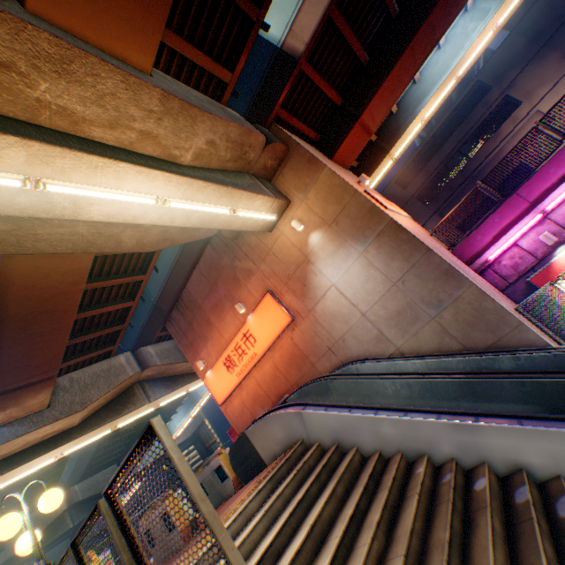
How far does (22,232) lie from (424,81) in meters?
19.4

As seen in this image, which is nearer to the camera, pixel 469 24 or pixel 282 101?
pixel 282 101

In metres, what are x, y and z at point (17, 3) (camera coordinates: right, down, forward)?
(-4.24, -4.47, 4.52)

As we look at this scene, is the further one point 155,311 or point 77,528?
point 77,528

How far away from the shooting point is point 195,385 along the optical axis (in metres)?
19.8

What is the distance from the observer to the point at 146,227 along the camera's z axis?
8031 millimetres

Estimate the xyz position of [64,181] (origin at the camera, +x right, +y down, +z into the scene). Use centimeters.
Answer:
(-403, -187, 523)

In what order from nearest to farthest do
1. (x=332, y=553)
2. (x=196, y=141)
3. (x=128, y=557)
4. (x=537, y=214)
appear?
(x=128, y=557), (x=332, y=553), (x=196, y=141), (x=537, y=214)

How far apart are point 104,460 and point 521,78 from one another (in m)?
53.4

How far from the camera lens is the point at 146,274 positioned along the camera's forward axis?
12953mm

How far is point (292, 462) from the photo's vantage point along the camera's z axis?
5.88 metres

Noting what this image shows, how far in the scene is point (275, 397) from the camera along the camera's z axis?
12469 millimetres

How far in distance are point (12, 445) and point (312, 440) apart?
13.0 m

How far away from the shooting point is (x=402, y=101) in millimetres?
16391

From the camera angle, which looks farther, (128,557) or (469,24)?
(469,24)

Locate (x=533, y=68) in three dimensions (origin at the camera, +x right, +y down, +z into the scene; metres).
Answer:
(21.91, -18.67, 24.64)

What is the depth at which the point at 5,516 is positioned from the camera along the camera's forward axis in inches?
145

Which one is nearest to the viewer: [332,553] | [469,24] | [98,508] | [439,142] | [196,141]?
[98,508]

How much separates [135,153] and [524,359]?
1061cm

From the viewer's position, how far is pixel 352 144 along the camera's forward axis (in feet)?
44.9

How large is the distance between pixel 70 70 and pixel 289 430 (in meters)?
8.12

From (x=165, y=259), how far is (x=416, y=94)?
16914mm

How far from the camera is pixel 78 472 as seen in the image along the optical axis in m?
27.5
